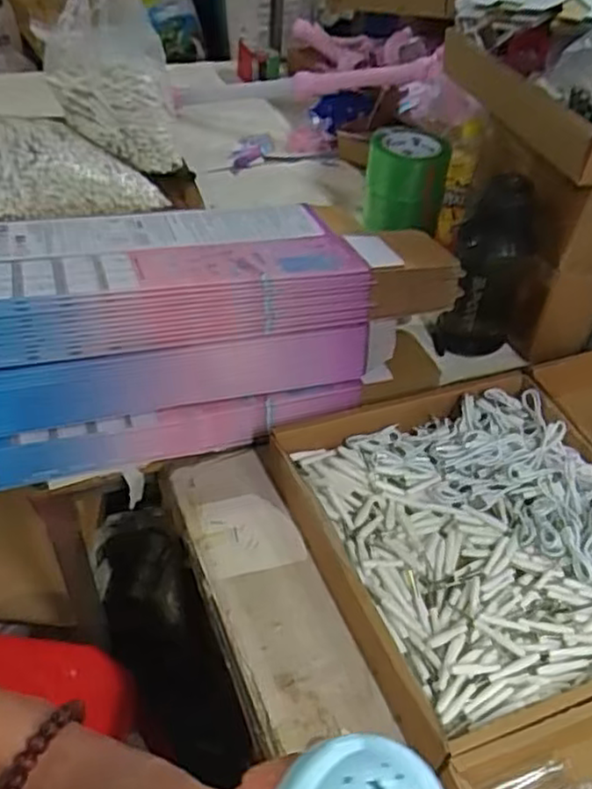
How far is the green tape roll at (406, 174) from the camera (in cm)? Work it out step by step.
Edge pixels: (406, 127), (406, 230)
True span ≈ 14.7 cm
Span in pixels = 230 - 127 = 103 px
Focal length ≈ 700 px
Depth = focal length · true span / span in pixels = 700 · 14.7 / 103 = 99.9 cm
